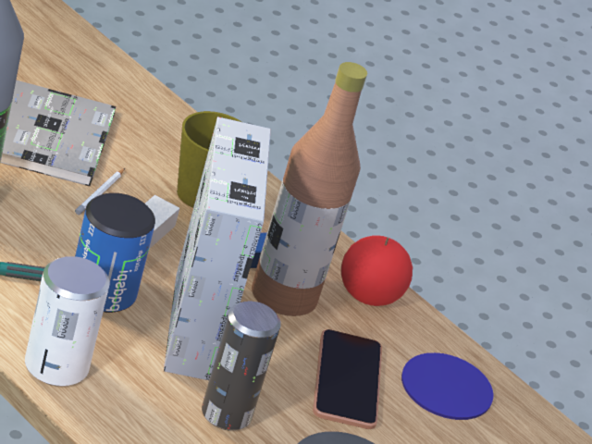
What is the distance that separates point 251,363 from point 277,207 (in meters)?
0.234

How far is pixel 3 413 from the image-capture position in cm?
315.3

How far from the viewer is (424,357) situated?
219.3cm

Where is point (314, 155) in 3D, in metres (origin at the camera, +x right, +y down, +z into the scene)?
(0.019, -0.069, 2.090)

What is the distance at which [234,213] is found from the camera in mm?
1958

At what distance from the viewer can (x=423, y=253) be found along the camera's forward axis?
3.765 m

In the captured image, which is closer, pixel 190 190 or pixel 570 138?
pixel 190 190

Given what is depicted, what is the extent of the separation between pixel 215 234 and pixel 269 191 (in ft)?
1.359

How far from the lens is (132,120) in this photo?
2.427 metres

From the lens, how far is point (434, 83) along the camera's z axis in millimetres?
4266

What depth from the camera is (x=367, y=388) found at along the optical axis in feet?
6.958

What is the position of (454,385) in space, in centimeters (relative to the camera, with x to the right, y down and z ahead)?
(17.1, 17.6, 216.7)

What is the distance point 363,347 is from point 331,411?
119 mm

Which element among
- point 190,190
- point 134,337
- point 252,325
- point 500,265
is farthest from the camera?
point 500,265

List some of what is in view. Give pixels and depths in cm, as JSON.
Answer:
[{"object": "box", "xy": [217, 245], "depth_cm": 197.9}, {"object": "can", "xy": [240, 365], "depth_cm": 197.3}]

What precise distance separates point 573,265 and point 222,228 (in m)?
1.981

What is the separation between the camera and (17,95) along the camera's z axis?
2385 mm

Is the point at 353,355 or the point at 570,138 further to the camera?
the point at 570,138
